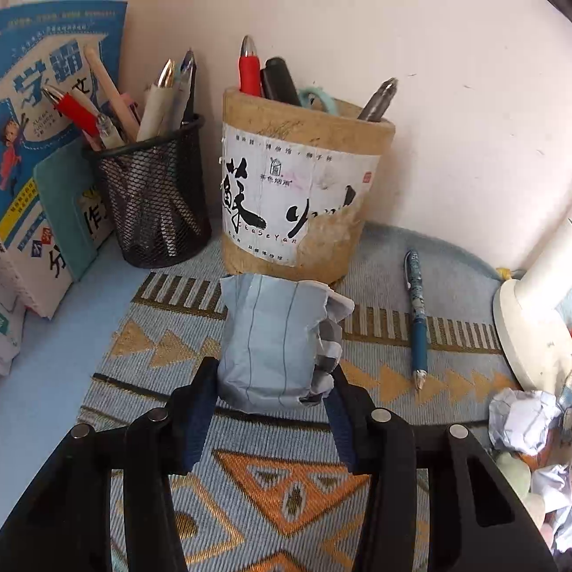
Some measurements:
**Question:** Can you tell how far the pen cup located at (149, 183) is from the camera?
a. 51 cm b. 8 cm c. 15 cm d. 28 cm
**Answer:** c.

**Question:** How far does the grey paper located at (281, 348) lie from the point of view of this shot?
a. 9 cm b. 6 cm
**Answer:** a.

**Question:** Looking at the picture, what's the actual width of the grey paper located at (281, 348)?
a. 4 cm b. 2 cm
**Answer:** a.

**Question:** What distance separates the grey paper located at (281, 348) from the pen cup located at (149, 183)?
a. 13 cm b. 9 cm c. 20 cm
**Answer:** a.

